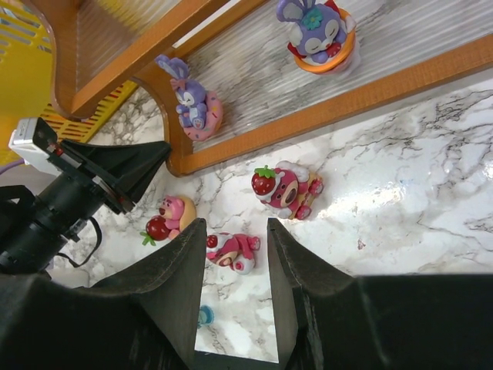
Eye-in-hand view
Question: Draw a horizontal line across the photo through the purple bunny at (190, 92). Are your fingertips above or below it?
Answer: Below.

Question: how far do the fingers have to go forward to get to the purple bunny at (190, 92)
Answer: 21.6 cm.

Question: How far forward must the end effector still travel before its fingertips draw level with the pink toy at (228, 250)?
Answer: 6.6 cm.

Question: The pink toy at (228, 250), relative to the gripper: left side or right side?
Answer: Left.

